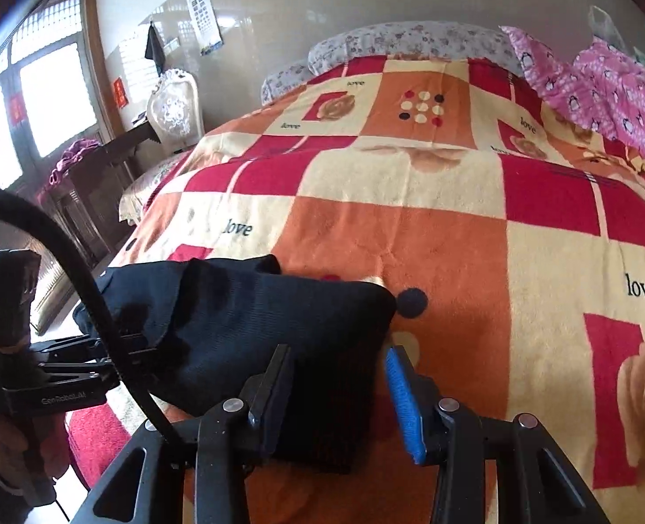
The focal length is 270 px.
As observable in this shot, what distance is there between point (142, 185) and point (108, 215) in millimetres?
1224

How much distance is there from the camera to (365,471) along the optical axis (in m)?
0.12

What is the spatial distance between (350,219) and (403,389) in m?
0.24

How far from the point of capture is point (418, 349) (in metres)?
0.18

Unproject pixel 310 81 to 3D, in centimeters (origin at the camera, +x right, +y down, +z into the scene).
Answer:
(-5.0, -63.9, 80.8)

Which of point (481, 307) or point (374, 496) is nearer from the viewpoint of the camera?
point (374, 496)

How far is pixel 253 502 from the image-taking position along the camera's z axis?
0.371 ft

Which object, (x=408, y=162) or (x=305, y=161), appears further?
(x=305, y=161)

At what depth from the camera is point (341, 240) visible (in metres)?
0.29

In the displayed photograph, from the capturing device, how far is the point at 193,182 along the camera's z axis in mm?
450

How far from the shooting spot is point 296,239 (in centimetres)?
31.0

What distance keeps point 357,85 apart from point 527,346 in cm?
80.0

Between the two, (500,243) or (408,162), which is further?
(408,162)

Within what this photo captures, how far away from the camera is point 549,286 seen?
0.19 meters

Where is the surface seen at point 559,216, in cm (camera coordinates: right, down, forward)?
(25.6, -5.7, 21.0)

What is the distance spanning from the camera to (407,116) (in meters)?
0.57

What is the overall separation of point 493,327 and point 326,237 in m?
0.19
